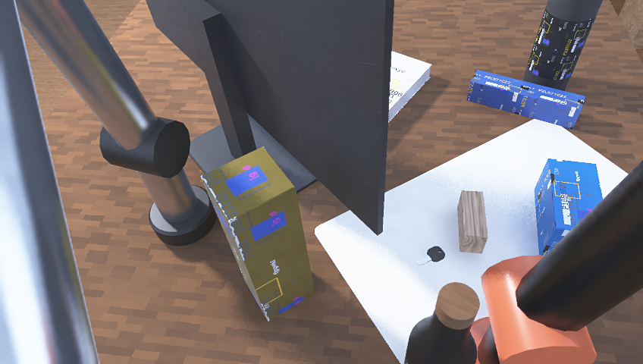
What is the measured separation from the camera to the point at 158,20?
803mm

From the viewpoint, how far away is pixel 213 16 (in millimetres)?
533

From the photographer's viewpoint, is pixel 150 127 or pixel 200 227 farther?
pixel 200 227

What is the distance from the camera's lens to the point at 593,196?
0.578 meters

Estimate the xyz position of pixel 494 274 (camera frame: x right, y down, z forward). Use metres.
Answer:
(0.160, 0.086, 0.415)

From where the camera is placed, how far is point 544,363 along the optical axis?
383 millimetres

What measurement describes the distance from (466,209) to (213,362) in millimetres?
383

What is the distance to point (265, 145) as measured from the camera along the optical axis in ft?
2.529

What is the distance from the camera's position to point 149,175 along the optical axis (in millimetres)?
569

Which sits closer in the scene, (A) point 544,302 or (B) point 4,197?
(B) point 4,197

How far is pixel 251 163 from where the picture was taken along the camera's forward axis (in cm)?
45.3

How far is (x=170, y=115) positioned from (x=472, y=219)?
1.903 ft

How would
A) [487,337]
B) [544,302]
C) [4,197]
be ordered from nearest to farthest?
1. [4,197]
2. [544,302]
3. [487,337]

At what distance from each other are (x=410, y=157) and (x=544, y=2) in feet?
1.911

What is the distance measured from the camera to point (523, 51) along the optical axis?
905 millimetres

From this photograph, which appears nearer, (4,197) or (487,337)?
(4,197)

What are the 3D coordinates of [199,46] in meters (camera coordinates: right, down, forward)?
(-0.162, -0.179, 0.592)

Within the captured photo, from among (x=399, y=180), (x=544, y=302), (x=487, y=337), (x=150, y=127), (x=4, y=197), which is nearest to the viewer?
(x=4, y=197)

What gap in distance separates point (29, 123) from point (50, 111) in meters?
2.591

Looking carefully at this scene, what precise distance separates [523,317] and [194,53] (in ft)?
1.979

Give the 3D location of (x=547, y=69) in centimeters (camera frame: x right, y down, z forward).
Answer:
(38.7, -19.3, 77.1)

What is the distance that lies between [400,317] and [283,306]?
14.9 cm

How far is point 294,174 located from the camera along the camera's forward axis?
72.3 cm
